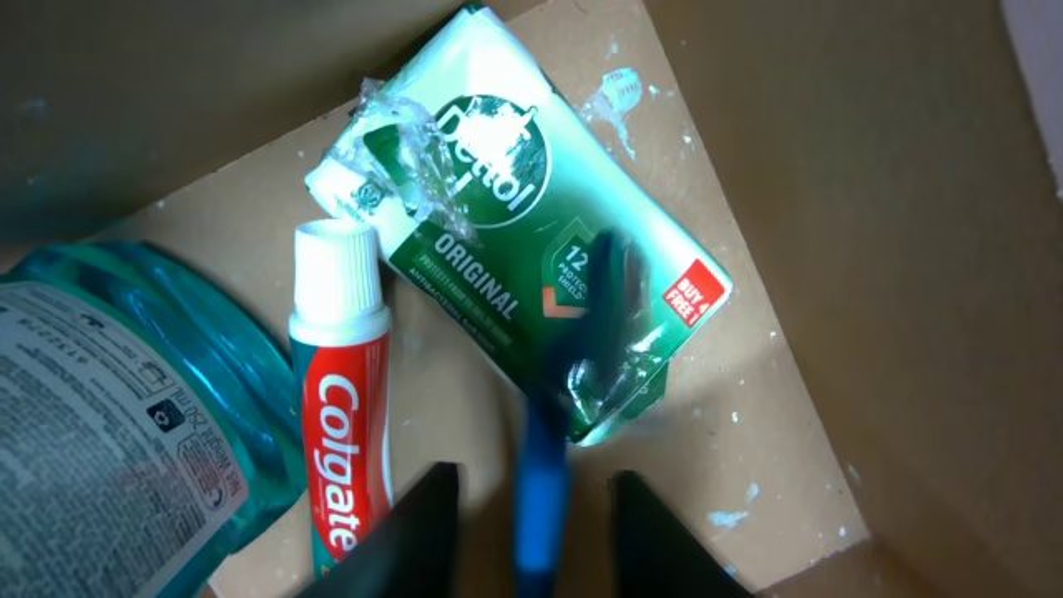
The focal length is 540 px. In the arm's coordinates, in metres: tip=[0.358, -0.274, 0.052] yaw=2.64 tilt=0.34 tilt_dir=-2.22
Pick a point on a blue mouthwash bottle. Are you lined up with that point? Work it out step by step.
Blue mouthwash bottle: at (100, 399)
Where the gripper would land: (519, 397)
Gap right in the picture ≈ -0.071 m
Gap up in the picture ≈ 0.017 m
Picture right, in the arm's axes = (cos(yaw), sin(yaw)) = (cos(2.64), sin(2.64)) = (-0.877, 0.481)
Picture up, in the arm's axes = (-sin(yaw), cos(yaw)) = (-0.481, -0.877)
Move = gap right * picture right + gap up * picture up = -0.071 * (-0.877, 0.481) + 0.017 * (-0.481, -0.877) = (0.054, -0.049) m
Target = tip + move = (0.358, -0.274) + (0.054, -0.049) = (0.412, -0.323) m
Distance to move = sqrt(0.054^2 + (-0.049)^2) = 0.073 m
Lined up (within 0.02 m)? 0.073 >= 0.02, so no
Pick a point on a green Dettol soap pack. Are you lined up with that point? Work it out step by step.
Green Dettol soap pack: at (482, 183)
Where the gripper would land: (519, 397)
Gap right in the picture ≈ -0.010 m
Gap up in the picture ≈ 0.055 m
Picture right, in the arm's axes = (cos(yaw), sin(yaw)) = (cos(2.64), sin(2.64)) = (-0.877, 0.481)
Picture up, in the arm's axes = (-sin(yaw), cos(yaw)) = (-0.481, -0.877)
Move = gap right * picture right + gap up * picture up = -0.010 * (-0.877, 0.481) + 0.055 * (-0.481, -0.877) = (-0.018, -0.053) m
Target = tip + move = (0.358, -0.274) + (-0.018, -0.053) = (0.340, -0.327) m
Distance to move = sqrt((-0.018)^2 + (-0.053)^2) = 0.056 m
Lined up (within 0.02 m)? 0.056 >= 0.02, so no
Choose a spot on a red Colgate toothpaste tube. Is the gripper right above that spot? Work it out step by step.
Red Colgate toothpaste tube: at (341, 414)
Where the gripper would land: (519, 397)
Gap right in the picture ≈ -0.040 m
Gap up in the picture ≈ 0.006 m, ignoring height (the point only appears below the landing spot because of the viewpoint)
Picture right, in the arm's axes = (cos(yaw), sin(yaw)) = (cos(2.64), sin(2.64)) = (-0.877, 0.481)
Picture up, in the arm's axes = (-sin(yaw), cos(yaw)) = (-0.481, -0.877)
Move = gap right * picture right + gap up * picture up = -0.040 * (-0.877, 0.481) + 0.006 * (-0.481, -0.877) = (0.032, -0.025) m
Target = tip + move = (0.358, -0.274) + (0.032, -0.025) = (0.390, -0.299) m
Distance to move = sqrt(0.032^2 + (-0.025)^2) = 0.041 m
Lined up (within 0.02 m)? 0.041 >= 0.02, so no
